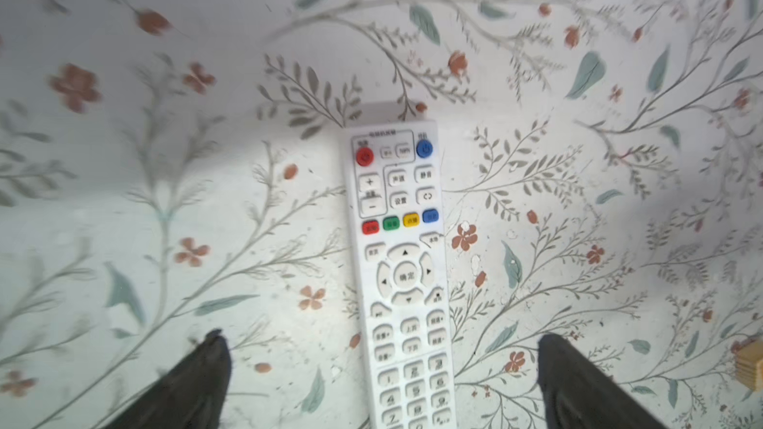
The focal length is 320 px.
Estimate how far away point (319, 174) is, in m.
0.167
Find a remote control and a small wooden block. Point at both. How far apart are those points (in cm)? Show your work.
Remote control: at (391, 153), depth: about 16.1 cm
Small wooden block: at (756, 357), depth: about 28.3 cm
Gap across the image: about 35.8 cm
Depth gap = 28.3 - 16.1 = 12.2 cm
Total distance = sqrt(gap across the image^2 + depth gap^2) = sqrt(35.8^2 + 12.2^2) = 37.8 cm
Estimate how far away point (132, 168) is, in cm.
14.3
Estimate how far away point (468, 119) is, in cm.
18.6
